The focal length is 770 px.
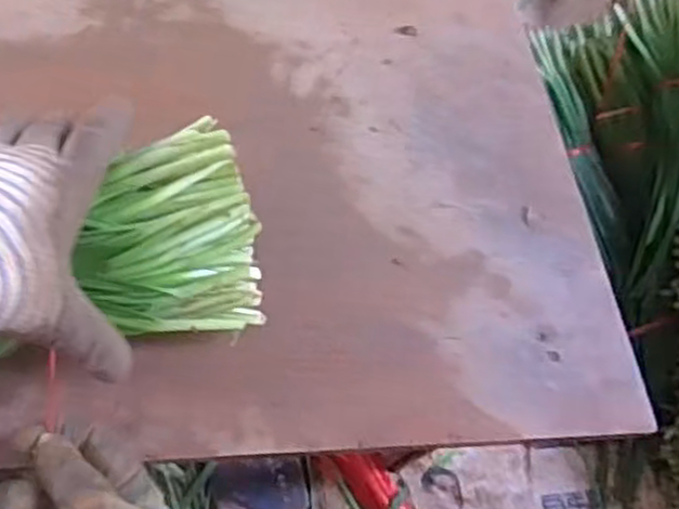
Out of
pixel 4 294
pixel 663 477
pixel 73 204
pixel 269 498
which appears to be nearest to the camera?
pixel 4 294

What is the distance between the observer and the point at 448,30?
21.90 inches

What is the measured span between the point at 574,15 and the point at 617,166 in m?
0.25

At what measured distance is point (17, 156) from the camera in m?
0.32

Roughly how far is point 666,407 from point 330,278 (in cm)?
54.4

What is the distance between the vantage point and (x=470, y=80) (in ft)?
1.78

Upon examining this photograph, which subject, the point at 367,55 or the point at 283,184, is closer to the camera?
the point at 283,184

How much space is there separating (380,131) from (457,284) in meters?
0.11

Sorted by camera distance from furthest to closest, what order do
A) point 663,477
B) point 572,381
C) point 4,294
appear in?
point 663,477 → point 572,381 → point 4,294

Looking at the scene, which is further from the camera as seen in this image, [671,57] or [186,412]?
[671,57]

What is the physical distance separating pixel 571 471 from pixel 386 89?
0.50m

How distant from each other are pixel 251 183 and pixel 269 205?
0.058 ft

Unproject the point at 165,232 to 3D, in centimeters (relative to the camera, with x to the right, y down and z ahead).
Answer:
(-8.6, -1.1, 37.3)

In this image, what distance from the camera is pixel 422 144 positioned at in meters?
0.52

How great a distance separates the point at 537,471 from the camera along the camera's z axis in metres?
0.85

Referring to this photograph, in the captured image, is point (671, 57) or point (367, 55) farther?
point (671, 57)

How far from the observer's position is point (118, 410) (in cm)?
41.2

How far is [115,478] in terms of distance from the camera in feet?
1.23

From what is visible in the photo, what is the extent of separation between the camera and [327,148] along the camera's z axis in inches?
19.84

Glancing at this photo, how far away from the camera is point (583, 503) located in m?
0.84

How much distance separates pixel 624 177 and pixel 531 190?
17.07 inches

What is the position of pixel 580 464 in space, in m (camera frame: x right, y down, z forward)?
(0.231, 0.208, 0.863)

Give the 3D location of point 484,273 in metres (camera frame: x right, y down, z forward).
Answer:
(0.082, 0.010, 0.491)
